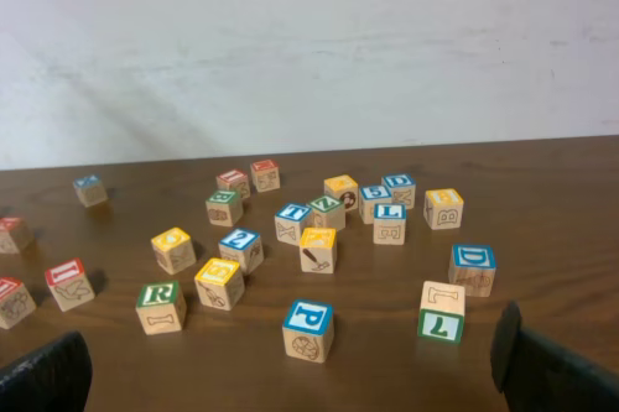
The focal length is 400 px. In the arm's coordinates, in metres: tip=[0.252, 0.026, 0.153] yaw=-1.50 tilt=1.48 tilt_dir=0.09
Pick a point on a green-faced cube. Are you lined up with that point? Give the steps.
Green-faced cube: pixel (161, 308)
Where the gripper would land, going straight down: below the image
Offset right in the image ~ -0.117 m
Offset up in the image ~ 0.173 m
Image right, in the arm's axes = (cos(yaw), sin(yaw)) = (cos(-1.50), sin(-1.50)) = (0.071, -0.997)
Image up, in the arm's axes = (-sin(yaw), cos(yaw)) = (0.997, 0.071)
Move = offset right * image right + offset up * image up = -0.117 * (0.071, -0.997) + 0.173 * (0.997, 0.071) = (0.164, 0.129) m
New position = tip + move = (0.252, 0.026) + (0.164, 0.129) = (0.416, 0.155) m
Length of the move = sqrt(0.164**2 + 0.129**2) = 0.209 m
Lined up (within 0.02 m)? 0.209 >= 0.02, so no
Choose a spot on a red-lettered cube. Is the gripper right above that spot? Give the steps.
Red-lettered cube: pixel (67, 282)
Where the gripper would land, going straight down: below the image
Offset right in the image ~ -0.213 m
Offset up in the image ~ 0.212 m
Image right, in the arm's axes = (cos(yaw), sin(yaw)) = (cos(-1.50), sin(-1.50)) = (0.071, -0.997)
Image up, in the arm's axes = (-sin(yaw), cos(yaw)) = (0.997, 0.071)
Move = offset right * image right + offset up * image up = -0.213 * (0.071, -0.997) + 0.212 * (0.997, 0.071) = (0.196, 0.227) m
New position = tip + move = (0.252, 0.026) + (0.196, 0.227) = (0.448, 0.253) m
Length of the move = sqrt(0.196**2 + 0.227**2) = 0.300 m
Lined up (within 0.02 m)? 0.300 >= 0.02, so no
